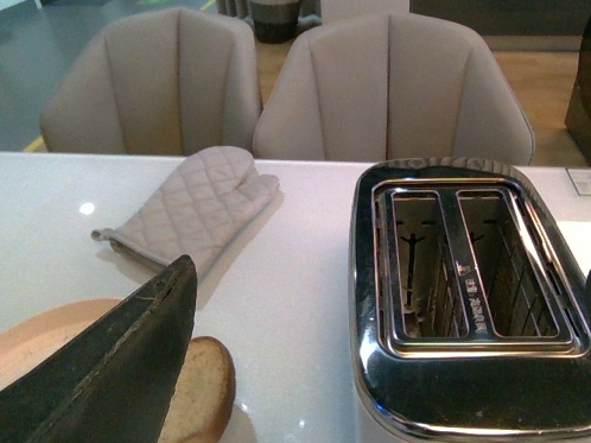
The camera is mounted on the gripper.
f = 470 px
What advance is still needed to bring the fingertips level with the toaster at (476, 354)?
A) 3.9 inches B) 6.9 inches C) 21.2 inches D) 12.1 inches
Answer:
A
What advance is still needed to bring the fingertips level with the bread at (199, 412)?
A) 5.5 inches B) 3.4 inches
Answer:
A
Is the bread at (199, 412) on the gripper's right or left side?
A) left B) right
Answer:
A
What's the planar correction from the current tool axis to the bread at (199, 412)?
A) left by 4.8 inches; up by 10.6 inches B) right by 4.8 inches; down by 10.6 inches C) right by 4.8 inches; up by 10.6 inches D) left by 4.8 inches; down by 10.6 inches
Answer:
D
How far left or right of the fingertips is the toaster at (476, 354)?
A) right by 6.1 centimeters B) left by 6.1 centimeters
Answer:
A
